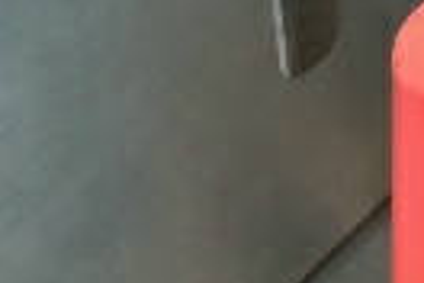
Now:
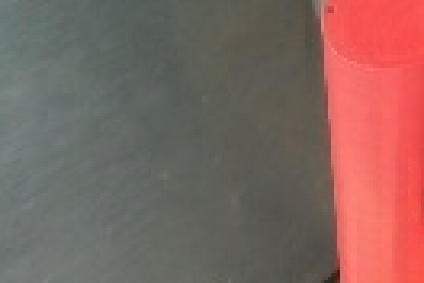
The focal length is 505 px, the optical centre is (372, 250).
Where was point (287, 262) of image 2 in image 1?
[305, 233]
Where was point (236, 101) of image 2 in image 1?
[258, 110]
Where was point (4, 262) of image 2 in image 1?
[94, 252]
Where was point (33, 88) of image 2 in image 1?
[108, 115]
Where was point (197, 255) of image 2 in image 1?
[237, 234]
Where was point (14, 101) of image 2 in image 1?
[94, 127]
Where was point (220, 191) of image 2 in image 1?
[251, 182]
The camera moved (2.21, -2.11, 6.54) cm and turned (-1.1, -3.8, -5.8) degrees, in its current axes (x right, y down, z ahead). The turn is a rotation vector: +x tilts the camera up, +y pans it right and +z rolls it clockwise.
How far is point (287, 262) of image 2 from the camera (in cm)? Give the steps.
Same point in image 1: (305, 233)
Lens distortion: small
Corrected for the turn = (305, 233) rotated by (1.1, 3.8, 5.8) degrees = (341, 218)
Parallax in x = 341 - 287 = 54 px
Pixels from centre = 341 - 372 = -31 px
Depth = (focal length * move right - pixels from centre * move ahead) / parallax = (505 * 2.21 - (-31) * 6.54) / 54 = (1116.05 - (-202.74)) / 54 = 1318.79 / 54 = 24.4 cm
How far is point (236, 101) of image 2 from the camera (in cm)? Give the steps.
Same point in image 1: (258, 110)
Lens distortion: small, but non-square pixels can throw off triangulation
Depth: about 23.0 cm
